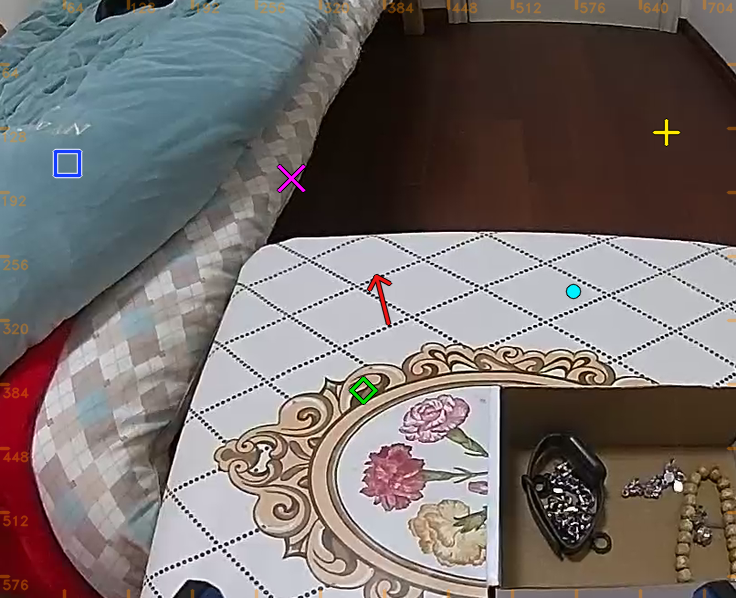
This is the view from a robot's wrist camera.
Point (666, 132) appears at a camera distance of 138 centimeters.
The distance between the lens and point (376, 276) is 49 centimeters.
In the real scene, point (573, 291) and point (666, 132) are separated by 124 centimeters, point to point.
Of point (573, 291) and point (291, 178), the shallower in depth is point (573, 291).
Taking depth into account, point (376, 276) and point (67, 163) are 31 centimeters apart.
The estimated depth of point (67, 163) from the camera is 45 centimeters.
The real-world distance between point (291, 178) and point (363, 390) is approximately 38 centimeters.
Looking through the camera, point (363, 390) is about 41 centimeters away.
